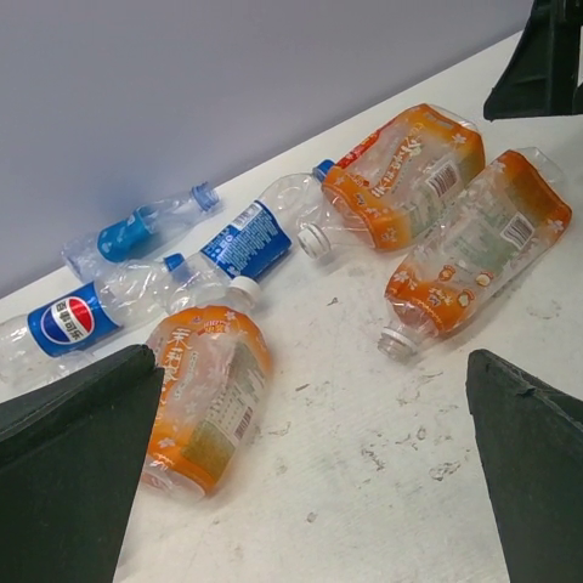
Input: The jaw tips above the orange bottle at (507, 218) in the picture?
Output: no
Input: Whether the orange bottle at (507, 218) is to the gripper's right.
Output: yes
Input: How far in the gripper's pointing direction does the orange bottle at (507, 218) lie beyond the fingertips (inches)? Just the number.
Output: 9.7
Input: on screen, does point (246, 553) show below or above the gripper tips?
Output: below
